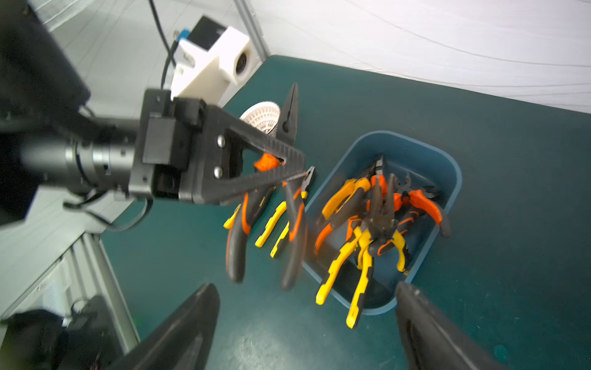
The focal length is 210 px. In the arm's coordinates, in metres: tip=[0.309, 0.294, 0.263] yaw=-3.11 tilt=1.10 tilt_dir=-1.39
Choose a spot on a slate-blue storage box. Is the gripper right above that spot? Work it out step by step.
Slate-blue storage box: at (425, 153)
Going straight down, the gripper lands at: (346, 322)
Error right in the picture ≈ 0.141 m
Error up in the picture ≈ 0.202 m
Picture right, in the arm's axes = (cos(yaw), sin(yaw)) = (cos(-3.11), sin(-3.11)) = (-1.000, -0.032)
Picture up, in the arm's axes = (-sin(yaw), cos(yaw)) = (0.032, -1.000)
Move = error right × picture right + error up × picture up = 0.141 × (-1.000, -0.032) + 0.202 × (0.032, -1.000) = (-0.135, -0.207) m
Goal = tip + move = (0.309, 0.294) + (-0.135, -0.207) = (0.174, 0.087) m
Distance to move = √((-0.135)² + (-0.207)²) = 0.247 m
Lined up (within 0.02 m)? 0.247 ≥ 0.02, so no
